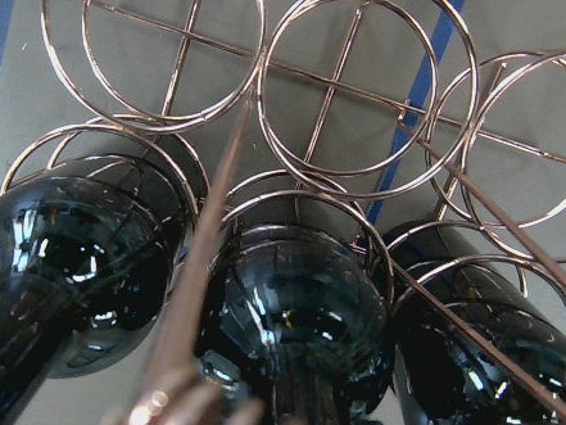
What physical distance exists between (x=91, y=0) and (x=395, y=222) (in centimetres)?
21.7

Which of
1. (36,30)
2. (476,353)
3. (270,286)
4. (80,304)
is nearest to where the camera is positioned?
(80,304)

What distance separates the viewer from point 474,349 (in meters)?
0.221

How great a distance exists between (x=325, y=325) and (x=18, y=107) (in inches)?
9.90

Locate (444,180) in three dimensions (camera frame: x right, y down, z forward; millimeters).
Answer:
(96, -19, 358)

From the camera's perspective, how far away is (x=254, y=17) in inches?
13.16

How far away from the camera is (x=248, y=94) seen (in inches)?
13.35

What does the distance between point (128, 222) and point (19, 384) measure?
0.075m

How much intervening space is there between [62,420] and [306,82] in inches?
10.87

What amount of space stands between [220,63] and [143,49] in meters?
0.044

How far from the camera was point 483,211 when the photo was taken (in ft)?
1.188

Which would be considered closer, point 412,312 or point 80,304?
point 80,304

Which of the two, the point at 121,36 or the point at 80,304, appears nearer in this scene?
the point at 80,304

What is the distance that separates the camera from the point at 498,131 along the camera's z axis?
351 mm

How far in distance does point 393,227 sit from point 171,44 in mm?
169

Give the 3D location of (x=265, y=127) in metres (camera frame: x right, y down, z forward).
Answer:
(-0.010, -0.045, 0.319)

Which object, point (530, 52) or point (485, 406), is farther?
point (530, 52)

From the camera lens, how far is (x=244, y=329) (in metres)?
0.187

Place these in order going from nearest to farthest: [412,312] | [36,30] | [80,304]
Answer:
[80,304]
[412,312]
[36,30]

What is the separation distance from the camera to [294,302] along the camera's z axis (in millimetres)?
187

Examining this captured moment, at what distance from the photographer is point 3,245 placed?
187 millimetres

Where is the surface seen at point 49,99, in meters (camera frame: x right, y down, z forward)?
(-0.136, -0.066, 0.343)

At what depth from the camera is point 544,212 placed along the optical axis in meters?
0.364
